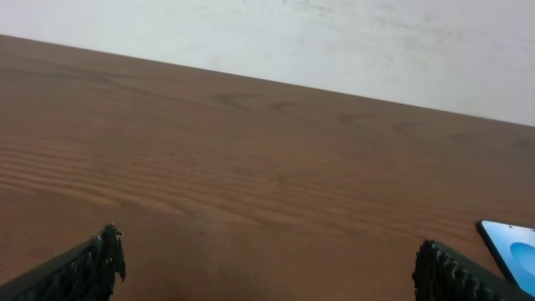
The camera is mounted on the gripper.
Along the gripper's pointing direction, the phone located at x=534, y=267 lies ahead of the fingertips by 0.168 m.
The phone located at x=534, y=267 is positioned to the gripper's right.
